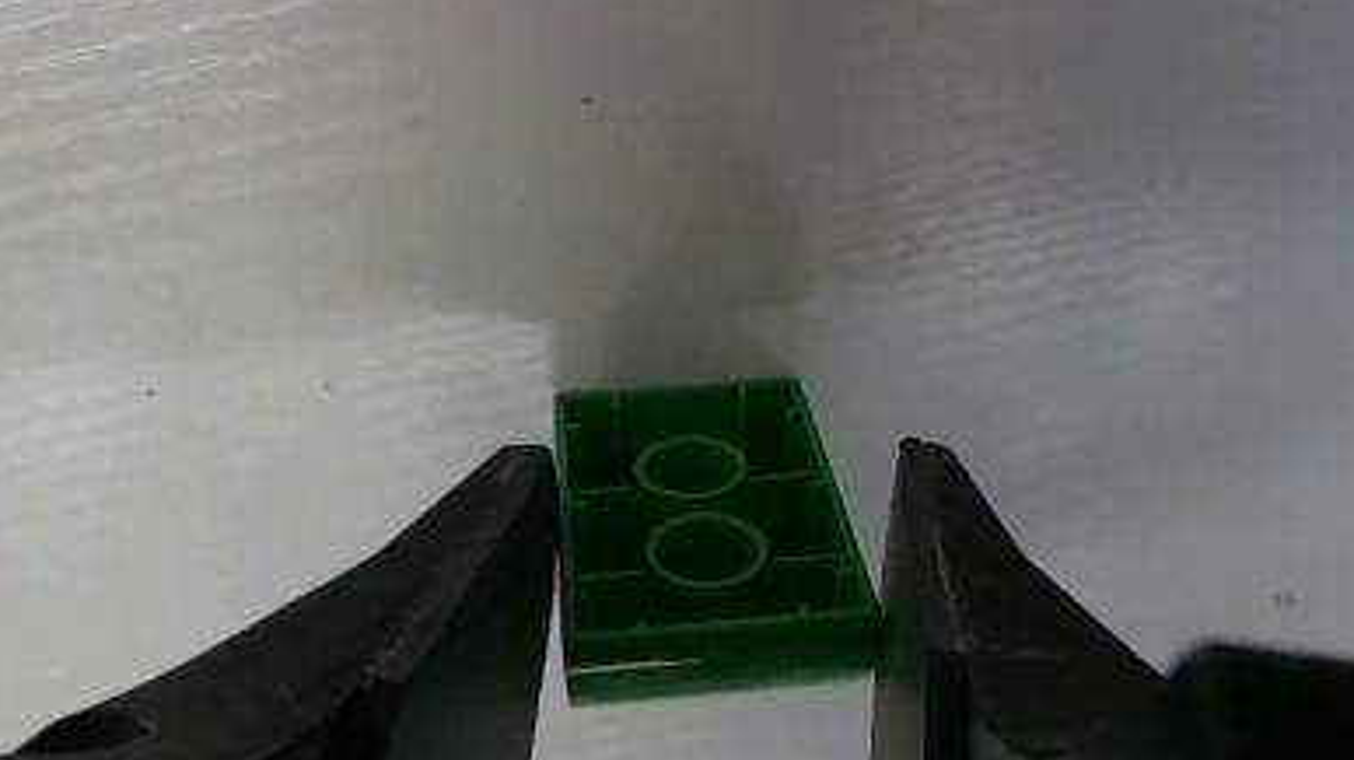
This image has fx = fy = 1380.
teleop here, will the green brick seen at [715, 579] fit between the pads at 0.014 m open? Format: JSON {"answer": false}
